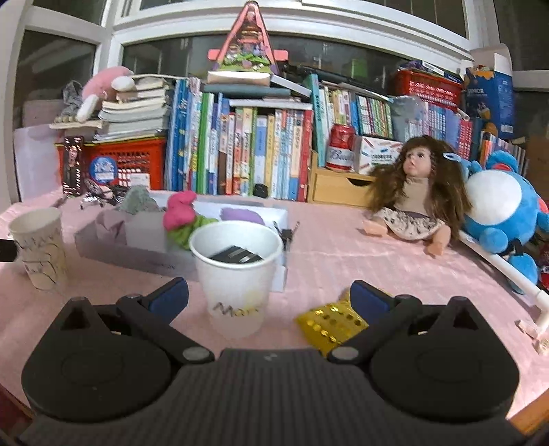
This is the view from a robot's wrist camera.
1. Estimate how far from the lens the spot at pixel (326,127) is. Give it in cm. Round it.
61 centimeters
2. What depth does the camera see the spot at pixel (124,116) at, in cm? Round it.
52 centimeters
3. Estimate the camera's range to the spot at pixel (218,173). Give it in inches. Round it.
25 inches
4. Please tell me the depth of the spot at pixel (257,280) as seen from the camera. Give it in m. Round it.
0.19 meters
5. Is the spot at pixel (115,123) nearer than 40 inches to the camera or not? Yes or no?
Yes
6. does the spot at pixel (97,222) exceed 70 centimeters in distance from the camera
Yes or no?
No
